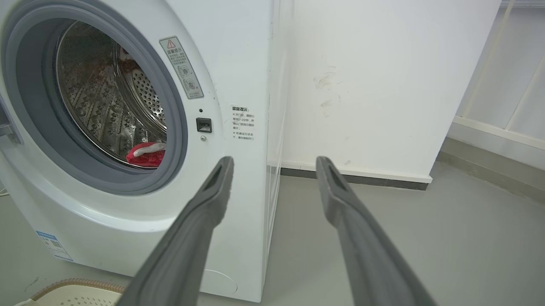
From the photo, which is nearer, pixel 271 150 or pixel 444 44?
pixel 271 150

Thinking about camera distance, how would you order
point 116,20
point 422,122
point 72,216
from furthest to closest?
point 422,122 → point 72,216 → point 116,20

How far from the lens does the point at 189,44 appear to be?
0.863ft

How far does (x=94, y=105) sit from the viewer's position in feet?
1.987

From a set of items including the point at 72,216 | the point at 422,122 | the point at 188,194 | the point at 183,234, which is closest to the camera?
the point at 183,234

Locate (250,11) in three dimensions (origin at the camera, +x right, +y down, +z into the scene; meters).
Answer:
(-0.022, -0.150, 0.223)

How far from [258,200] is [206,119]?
0.509ft

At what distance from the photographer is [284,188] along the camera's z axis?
0.944 metres

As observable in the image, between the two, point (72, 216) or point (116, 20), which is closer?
point (116, 20)

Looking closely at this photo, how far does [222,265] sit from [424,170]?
3.067ft

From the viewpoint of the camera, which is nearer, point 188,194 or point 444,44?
point 188,194

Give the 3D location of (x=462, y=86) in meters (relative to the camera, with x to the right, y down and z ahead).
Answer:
(0.715, -0.239, 0.751)

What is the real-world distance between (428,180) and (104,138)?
1.262 metres

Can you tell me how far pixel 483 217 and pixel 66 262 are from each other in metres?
1.507

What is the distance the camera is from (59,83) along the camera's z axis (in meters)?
0.421

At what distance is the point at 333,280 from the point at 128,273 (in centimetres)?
56.5

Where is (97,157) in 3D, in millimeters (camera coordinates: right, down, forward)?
(-400, 18, 469)

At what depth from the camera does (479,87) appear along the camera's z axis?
3.598 ft

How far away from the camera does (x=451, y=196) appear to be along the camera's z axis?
3.021 ft

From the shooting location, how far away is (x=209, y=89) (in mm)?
290

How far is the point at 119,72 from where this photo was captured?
0.701 m

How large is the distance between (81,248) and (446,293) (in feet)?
3.238

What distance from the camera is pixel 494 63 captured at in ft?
3.340
